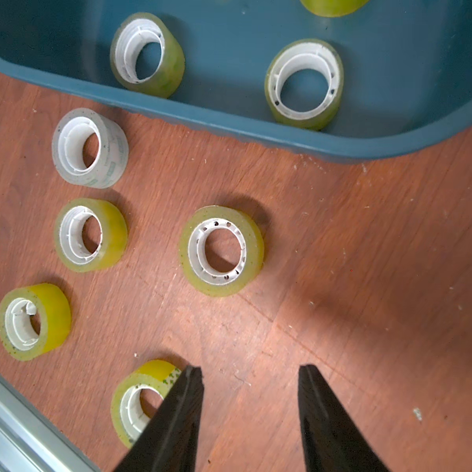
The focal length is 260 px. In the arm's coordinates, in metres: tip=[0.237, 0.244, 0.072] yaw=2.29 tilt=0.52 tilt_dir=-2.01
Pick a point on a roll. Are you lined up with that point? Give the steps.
Roll: at (222, 250)
Where the gripper would land: (280, 326)
Error right in the picture ≈ -0.037 m
Error up in the picture ≈ 0.041 m
Picture right, in the arm's axes = (cos(yaw), sin(yaw)) = (cos(2.29), sin(2.29)) = (-0.659, 0.752)
Picture up, in the arm's axes = (-sin(yaw), cos(yaw)) = (-0.752, -0.659)
Move = error right × picture right + error up × picture up = -0.037 × (-0.659, 0.752) + 0.041 × (-0.752, -0.659) = (-0.006, -0.055) m
Target = tip + move = (0.237, 0.244) + (-0.006, -0.055) = (0.231, 0.189) m
Length of the move = √((-0.006)² + (-0.055)²) = 0.055 m
Lined up (within 0.02 m)? 0.055 ≥ 0.02, so no
